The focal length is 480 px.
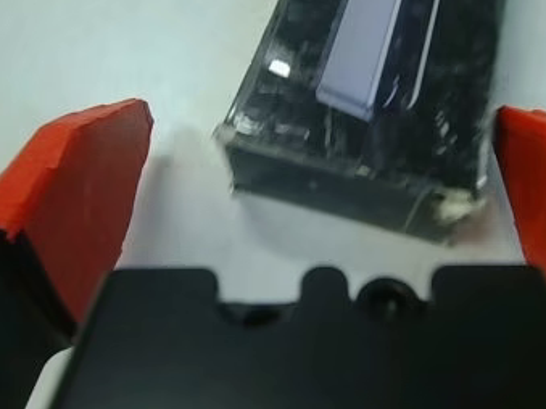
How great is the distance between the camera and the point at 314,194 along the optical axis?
0.11 metres

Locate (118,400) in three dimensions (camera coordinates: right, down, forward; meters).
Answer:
(-0.015, 0.019, 0.050)

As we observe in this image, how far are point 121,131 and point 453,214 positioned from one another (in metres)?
0.07

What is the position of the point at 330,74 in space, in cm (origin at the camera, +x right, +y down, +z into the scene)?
(1.3, -2.9, 10.5)

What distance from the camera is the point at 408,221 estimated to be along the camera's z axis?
0.345 feet

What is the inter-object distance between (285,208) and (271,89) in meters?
0.03

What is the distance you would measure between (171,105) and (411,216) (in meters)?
0.07

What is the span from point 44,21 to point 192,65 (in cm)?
5.2

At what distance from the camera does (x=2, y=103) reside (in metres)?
0.14

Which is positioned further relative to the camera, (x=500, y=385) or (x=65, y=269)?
(x=65, y=269)

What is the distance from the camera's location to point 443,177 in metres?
0.09

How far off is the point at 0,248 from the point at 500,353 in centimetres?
6.9

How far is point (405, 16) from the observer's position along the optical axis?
0.359ft

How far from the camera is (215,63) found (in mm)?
140

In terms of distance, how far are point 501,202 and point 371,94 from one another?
0.04 metres

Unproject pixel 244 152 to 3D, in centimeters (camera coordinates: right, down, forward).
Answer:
(-0.6, -1.1, 10.3)

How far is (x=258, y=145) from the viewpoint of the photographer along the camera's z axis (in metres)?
0.10

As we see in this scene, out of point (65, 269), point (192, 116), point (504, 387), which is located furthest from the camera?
point (192, 116)

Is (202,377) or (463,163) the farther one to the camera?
(463,163)

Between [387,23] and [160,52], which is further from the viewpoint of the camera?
[160,52]

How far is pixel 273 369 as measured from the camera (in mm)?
51

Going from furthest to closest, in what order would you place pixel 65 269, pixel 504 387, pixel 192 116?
1. pixel 192 116
2. pixel 65 269
3. pixel 504 387

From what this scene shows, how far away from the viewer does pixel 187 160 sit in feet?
0.42
